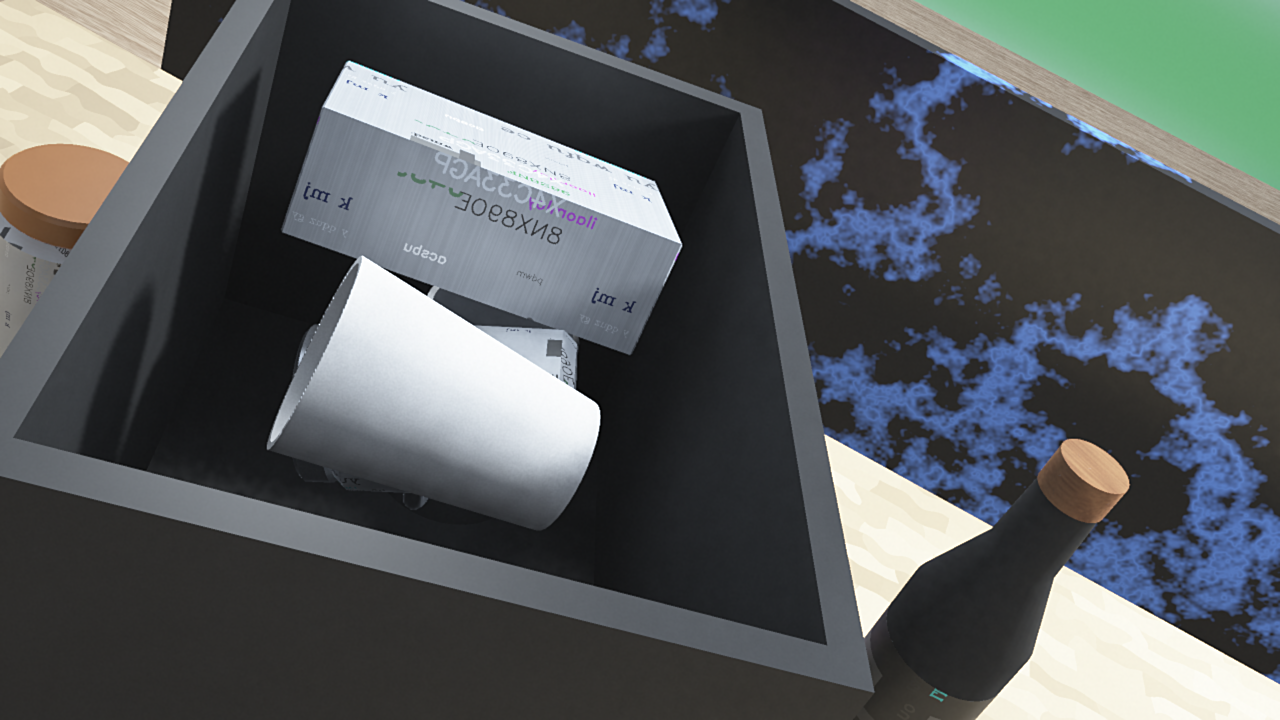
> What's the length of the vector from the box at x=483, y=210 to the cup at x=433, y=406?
0.116m
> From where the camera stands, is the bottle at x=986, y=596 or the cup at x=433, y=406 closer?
the cup
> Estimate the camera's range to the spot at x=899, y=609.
0.539m
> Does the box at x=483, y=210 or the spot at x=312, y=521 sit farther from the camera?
the box at x=483, y=210
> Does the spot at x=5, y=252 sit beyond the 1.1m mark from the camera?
nope
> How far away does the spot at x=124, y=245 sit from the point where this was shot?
0.386m
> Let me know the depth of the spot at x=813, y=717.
0.367m
